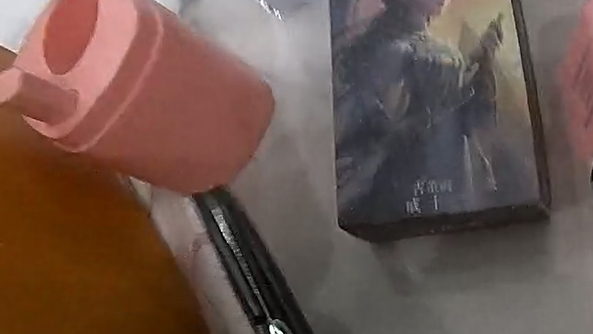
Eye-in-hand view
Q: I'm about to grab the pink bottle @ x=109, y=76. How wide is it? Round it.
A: About 2 inches
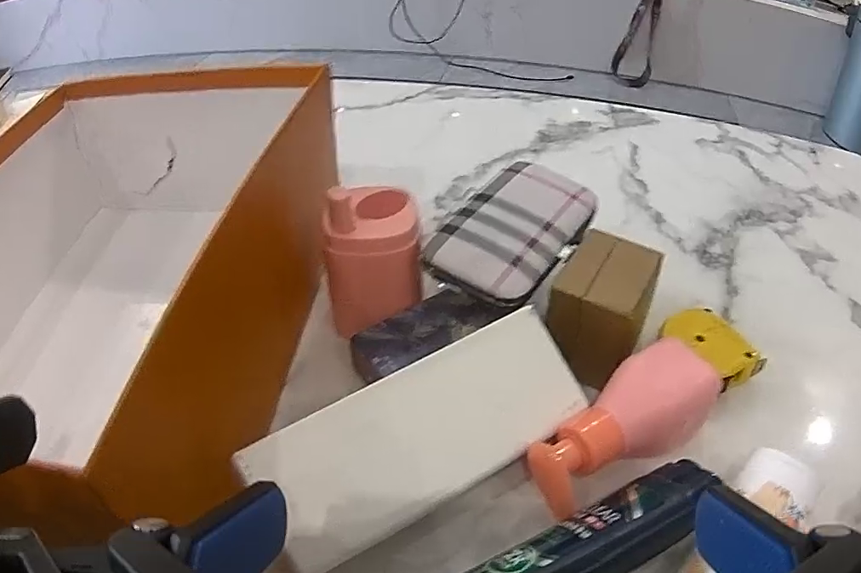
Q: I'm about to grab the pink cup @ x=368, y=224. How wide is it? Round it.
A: About 2 inches
